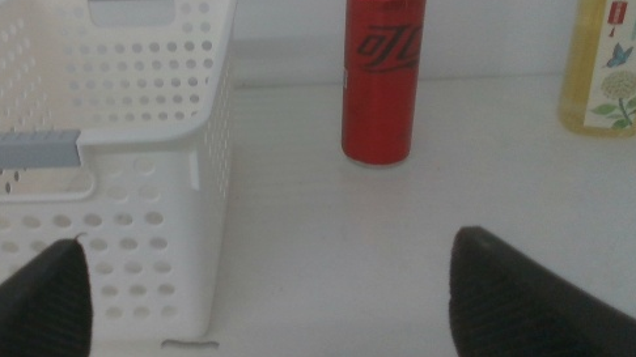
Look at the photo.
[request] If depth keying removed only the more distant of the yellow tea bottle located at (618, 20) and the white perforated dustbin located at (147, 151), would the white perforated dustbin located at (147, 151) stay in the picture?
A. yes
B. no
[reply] A
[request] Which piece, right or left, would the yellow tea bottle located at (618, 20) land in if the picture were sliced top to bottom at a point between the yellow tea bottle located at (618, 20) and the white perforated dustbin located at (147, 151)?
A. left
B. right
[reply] B
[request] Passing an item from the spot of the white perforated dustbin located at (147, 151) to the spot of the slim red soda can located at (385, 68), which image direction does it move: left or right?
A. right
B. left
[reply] A
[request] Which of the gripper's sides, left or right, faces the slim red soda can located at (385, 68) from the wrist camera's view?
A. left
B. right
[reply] B
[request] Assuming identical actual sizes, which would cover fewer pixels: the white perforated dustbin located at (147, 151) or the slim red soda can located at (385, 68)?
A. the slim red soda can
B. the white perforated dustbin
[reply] A
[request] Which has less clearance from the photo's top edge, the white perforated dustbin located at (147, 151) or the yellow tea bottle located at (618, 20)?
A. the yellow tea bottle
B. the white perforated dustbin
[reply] A
